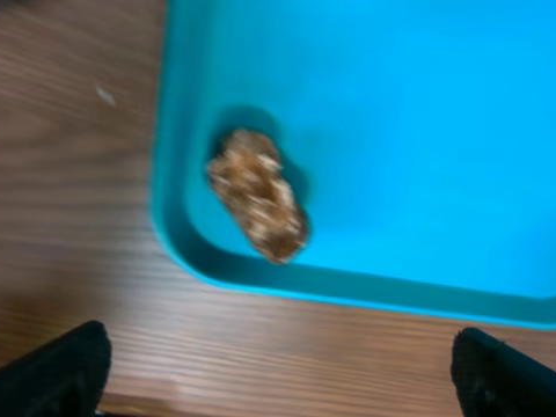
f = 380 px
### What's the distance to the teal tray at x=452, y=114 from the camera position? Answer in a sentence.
The camera is 19.0 cm from the teal tray.

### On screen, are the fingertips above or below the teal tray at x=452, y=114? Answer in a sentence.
The fingertips appear below the teal tray at x=452, y=114 in the camera image.

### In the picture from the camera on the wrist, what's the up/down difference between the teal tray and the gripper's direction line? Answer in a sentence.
Move 3.2 cm up.

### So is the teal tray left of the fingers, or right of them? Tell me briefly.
Right, that's it.

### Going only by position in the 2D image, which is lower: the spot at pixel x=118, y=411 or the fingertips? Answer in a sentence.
In the 2D image, the spot at pixel x=118, y=411 appears lower than the fingertips.

